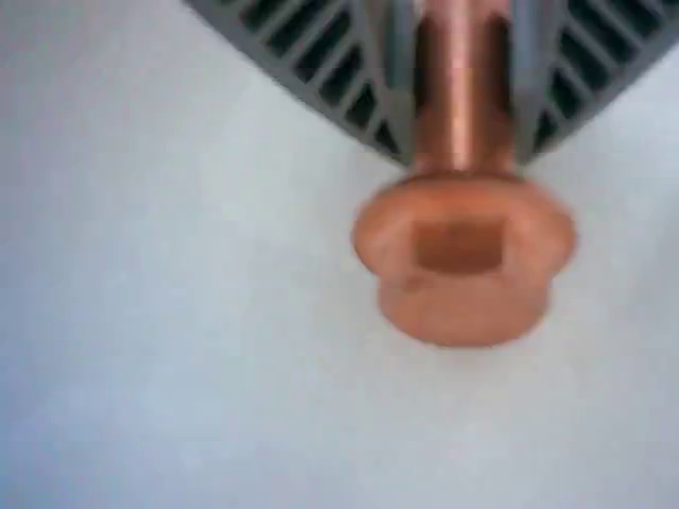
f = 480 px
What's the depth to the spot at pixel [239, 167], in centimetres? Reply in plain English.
The distance from the camera to the spot at pixel [239, 167] is 12.9 cm.
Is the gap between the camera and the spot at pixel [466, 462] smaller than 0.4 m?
Yes.
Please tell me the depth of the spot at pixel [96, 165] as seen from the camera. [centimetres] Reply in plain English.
The distance from the camera to the spot at pixel [96, 165] is 13.1 cm.
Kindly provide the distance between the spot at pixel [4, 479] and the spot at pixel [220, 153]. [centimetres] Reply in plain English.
From the spot at pixel [4, 479] to the spot at pixel [220, 153] it is 15.8 cm.
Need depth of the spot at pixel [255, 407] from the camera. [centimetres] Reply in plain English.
The spot at pixel [255, 407] has a depth from the camera of 16.2 cm.
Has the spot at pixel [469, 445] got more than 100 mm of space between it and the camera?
Yes.
